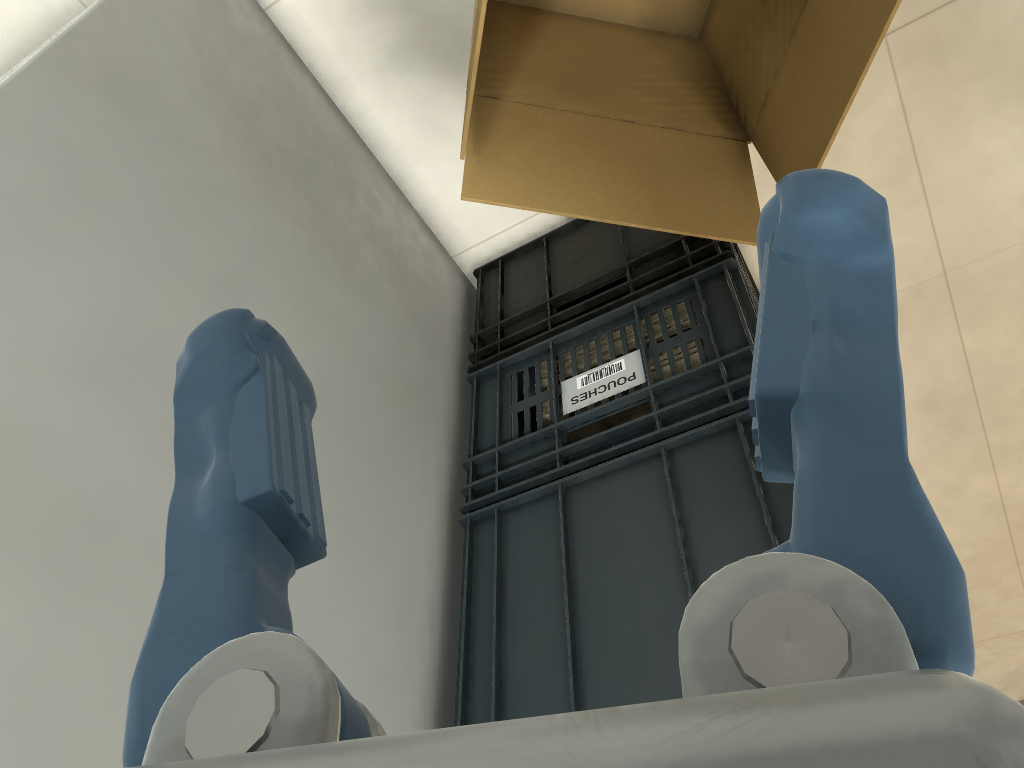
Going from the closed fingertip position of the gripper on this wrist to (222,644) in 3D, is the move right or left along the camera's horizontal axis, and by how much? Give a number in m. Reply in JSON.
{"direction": "left", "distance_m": 0.031}

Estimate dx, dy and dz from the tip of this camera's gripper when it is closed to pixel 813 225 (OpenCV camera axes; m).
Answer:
(0.037, -0.006, -0.025)

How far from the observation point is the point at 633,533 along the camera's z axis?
31.07 inches

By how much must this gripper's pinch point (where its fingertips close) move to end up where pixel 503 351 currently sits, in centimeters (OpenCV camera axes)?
(-1.3, -3.2, 97.3)

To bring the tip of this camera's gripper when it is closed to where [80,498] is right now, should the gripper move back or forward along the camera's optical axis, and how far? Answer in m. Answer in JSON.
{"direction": "forward", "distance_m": 0.392}

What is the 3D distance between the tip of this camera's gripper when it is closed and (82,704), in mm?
474

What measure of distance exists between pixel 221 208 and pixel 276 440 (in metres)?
0.743

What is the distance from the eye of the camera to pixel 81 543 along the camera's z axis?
1.650 feet

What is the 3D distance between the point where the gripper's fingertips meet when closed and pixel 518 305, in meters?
1.060

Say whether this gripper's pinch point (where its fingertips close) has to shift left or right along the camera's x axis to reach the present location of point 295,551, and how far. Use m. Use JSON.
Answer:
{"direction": "left", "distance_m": 0.029}

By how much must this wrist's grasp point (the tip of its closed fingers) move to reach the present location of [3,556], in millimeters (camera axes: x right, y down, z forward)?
(-299, 115, 334)

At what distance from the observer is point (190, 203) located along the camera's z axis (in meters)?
0.735

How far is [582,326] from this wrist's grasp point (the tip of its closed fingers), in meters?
0.924

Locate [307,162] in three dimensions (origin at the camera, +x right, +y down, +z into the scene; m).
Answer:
(-0.255, -0.277, 0.972)

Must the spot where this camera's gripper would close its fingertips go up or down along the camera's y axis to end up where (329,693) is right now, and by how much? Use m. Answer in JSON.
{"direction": "down", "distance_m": 0.042}

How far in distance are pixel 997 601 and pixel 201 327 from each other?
7.797 ft

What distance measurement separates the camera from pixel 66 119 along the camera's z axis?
0.635m

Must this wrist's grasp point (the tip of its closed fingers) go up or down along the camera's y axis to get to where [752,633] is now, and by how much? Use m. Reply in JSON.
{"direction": "down", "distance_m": 0.034}

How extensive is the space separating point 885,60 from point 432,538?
89.0 centimetres

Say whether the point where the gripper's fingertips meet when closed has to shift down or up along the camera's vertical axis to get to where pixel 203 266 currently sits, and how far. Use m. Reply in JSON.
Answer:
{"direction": "up", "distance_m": 0.095}
